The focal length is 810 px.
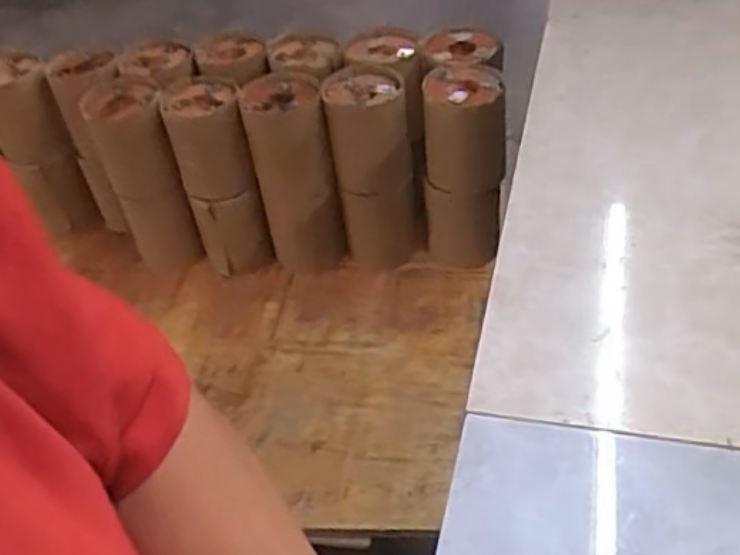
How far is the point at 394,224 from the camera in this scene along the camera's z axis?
91.8 centimetres

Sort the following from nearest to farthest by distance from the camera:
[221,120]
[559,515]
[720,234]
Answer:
[559,515], [720,234], [221,120]

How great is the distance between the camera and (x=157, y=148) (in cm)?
86.4

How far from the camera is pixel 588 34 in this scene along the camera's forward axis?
78.4 cm

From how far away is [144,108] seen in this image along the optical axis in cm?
86.8

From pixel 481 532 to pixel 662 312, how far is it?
19.1 cm

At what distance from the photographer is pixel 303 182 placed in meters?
0.877

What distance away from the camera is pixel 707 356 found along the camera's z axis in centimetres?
47.5

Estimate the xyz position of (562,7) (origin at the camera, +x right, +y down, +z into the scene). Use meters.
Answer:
(0.197, -0.276, 0.824)

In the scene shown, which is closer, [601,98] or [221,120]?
[601,98]

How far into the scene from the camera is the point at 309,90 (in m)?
0.862

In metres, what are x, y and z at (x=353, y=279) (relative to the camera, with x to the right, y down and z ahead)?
(-0.019, 0.002, 0.950)

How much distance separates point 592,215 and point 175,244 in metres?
0.539

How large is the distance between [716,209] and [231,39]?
2.009 ft

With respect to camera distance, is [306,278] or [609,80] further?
[306,278]

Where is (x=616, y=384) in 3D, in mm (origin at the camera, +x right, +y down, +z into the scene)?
(145, 63, 471)

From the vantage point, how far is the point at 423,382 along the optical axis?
82.2 cm

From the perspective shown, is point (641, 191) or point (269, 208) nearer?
point (641, 191)

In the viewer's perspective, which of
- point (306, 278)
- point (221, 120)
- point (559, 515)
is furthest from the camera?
point (306, 278)

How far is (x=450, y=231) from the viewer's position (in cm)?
91.1

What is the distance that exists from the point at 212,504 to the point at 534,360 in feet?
0.759

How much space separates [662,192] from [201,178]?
0.494m

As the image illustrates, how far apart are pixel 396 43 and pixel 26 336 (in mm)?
703
